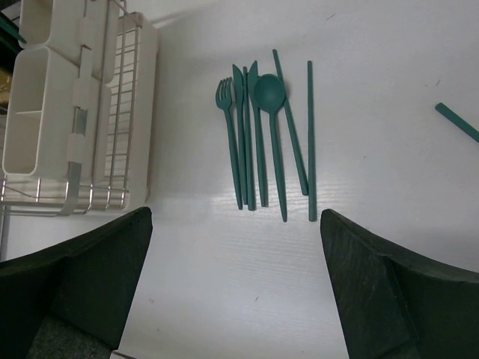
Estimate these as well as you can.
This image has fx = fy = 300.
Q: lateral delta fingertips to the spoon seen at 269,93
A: Estimate: 3.2 centimeters right.
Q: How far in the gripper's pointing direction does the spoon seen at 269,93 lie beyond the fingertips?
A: That'd be 22.6 centimeters.
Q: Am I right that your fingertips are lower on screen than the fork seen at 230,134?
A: Yes.
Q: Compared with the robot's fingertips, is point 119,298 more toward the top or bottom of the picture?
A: Point 119,298 is nearer the bottom of the picture than the robot's fingertips.
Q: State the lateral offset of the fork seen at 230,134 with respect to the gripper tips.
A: Best guess: 1.6 centimeters left.
